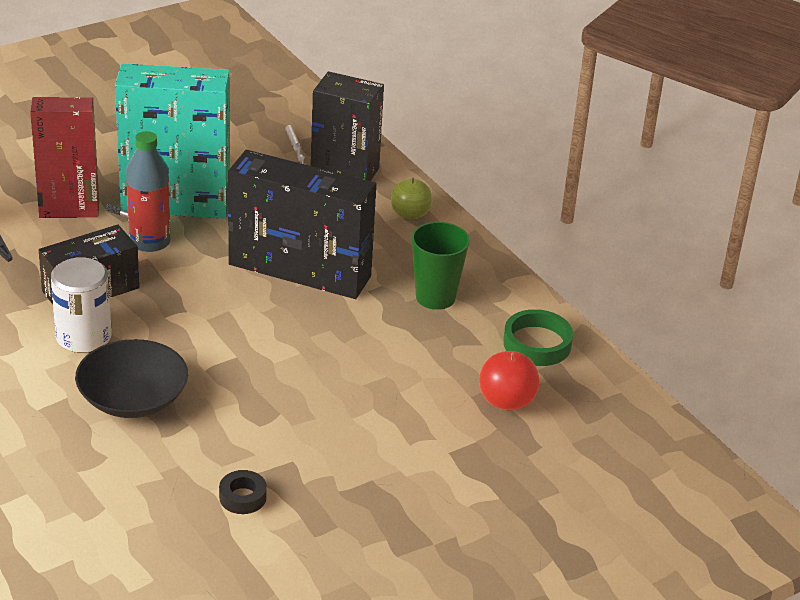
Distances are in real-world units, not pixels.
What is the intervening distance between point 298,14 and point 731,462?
2.508 meters

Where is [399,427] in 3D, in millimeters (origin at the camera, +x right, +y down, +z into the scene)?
(-1, 164, 2285)

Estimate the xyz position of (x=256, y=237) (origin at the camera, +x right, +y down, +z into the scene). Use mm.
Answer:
(-201, -88, 2489)

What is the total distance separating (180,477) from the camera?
2190mm

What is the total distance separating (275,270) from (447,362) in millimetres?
296

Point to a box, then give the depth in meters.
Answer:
[347, 125], 2.650 meters

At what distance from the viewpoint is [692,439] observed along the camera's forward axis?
7.540 feet

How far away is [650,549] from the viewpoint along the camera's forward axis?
84.14 inches

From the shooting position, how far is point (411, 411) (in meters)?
2.311

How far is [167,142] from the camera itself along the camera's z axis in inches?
100.23

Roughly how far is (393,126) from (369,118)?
1.479m

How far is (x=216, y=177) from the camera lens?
2581 mm

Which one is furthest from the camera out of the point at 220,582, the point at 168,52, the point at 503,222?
the point at 503,222

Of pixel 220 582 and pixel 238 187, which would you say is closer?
pixel 220 582

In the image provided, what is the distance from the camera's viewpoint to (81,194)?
8.471ft

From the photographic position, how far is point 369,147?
2670 millimetres

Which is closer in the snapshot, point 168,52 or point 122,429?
point 122,429

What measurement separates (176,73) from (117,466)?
0.622 meters
